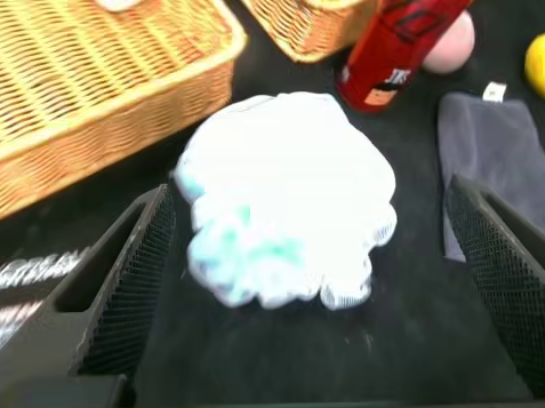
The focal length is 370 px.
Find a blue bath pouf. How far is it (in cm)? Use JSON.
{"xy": [287, 200], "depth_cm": 19.9}
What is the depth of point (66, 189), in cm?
26.5
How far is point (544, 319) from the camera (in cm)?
7.8
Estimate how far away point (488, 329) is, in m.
0.303
